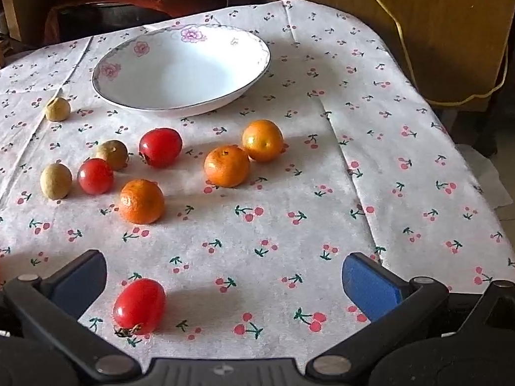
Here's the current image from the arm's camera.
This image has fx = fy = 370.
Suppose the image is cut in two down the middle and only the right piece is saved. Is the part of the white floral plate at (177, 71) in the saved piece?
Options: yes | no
no
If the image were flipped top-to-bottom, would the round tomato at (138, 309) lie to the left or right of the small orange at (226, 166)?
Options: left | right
left
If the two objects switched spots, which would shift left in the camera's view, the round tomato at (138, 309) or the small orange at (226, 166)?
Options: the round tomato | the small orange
the small orange
